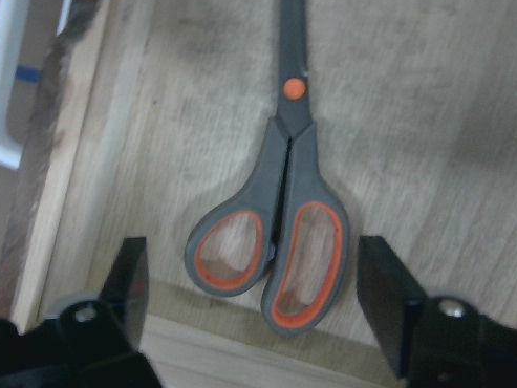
Tell me if the scissors seen at x=286, y=222 is further right than the fingers.
Yes.
Ignoring left-right and up-down, how far ahead of the fingers along the gripper's pointing direction is the scissors seen at x=286, y=222 (mm)?
72 mm.
